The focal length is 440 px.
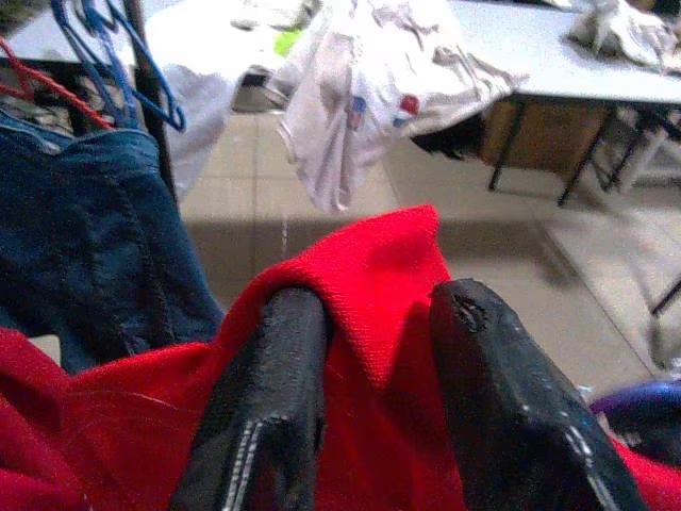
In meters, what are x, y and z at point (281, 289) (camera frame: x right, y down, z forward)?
(-0.012, 0.006, 0.082)

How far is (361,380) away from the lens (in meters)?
0.09

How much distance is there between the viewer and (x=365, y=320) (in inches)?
3.37

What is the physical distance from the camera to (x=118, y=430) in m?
0.13

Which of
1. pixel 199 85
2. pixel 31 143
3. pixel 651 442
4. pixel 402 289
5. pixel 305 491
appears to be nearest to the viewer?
pixel 305 491

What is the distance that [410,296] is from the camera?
0.350 feet

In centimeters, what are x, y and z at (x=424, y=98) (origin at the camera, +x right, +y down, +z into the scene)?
(12.4, -24.7, 67.7)

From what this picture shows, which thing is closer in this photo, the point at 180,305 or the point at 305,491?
the point at 305,491

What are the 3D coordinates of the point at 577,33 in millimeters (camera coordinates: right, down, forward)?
(545, -521, 1009)

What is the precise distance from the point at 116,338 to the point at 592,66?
1.00 m

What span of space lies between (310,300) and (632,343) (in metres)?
1.49

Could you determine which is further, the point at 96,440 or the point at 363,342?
the point at 96,440

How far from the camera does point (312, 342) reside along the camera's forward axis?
2.73 inches

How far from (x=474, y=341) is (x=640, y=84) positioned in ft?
3.38

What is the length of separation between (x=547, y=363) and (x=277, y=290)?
4.8cm

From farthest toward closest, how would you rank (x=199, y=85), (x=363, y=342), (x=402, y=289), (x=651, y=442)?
(x=199, y=85) → (x=651, y=442) → (x=402, y=289) → (x=363, y=342)

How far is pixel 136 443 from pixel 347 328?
3.39 inches

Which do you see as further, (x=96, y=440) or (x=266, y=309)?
(x=96, y=440)

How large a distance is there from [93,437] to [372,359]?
0.10 m

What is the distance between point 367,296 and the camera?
9.0cm

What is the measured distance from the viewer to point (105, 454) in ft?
0.43

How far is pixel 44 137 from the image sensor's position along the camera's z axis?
37.3 centimetres

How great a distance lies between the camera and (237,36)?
28.16 inches
